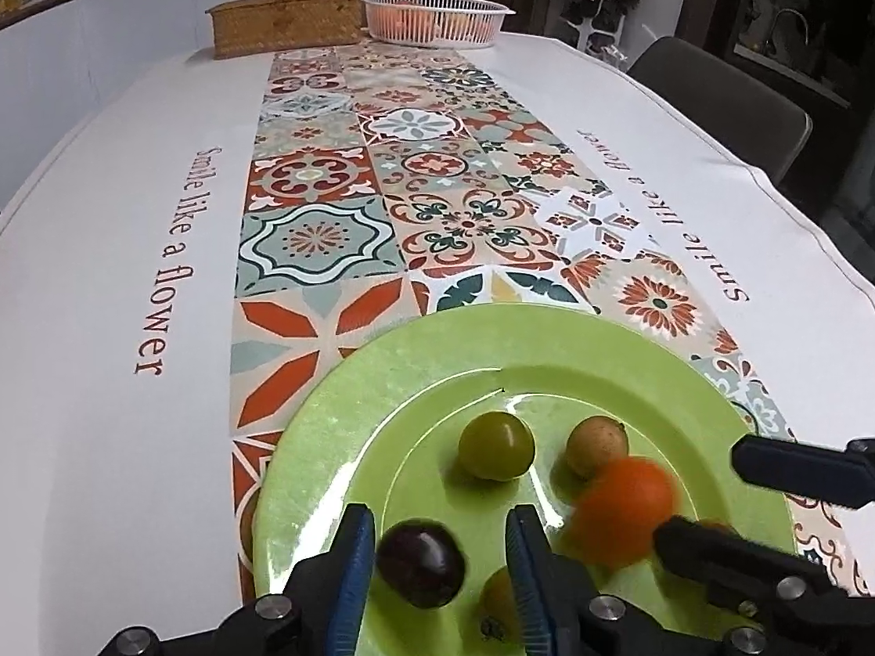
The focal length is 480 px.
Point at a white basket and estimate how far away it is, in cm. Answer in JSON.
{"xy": [438, 17], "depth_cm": 61.7}
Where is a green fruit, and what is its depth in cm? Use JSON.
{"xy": [497, 448], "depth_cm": 17.4}
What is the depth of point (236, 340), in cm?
23.0
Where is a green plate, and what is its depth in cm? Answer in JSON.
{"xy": [368, 412], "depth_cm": 18.9}
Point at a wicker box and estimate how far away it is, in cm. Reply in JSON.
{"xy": [287, 25], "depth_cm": 58.5}
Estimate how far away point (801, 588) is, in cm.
8.0
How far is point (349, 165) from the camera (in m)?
0.348
